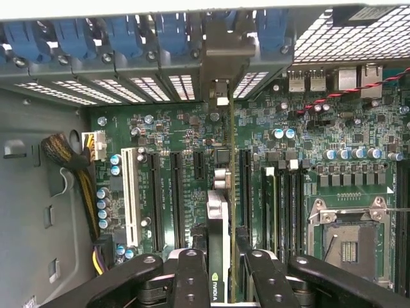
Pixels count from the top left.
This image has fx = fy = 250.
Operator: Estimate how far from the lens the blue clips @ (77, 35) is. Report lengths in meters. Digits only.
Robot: 0.10
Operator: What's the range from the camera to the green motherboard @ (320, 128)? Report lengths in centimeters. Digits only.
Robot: 23
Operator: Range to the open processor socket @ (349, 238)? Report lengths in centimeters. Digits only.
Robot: 23
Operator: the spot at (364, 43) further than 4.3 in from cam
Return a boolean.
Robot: true
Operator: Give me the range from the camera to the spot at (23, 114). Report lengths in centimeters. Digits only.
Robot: 15
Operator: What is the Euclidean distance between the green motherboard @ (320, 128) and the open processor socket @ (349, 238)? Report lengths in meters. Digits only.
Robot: 0.10
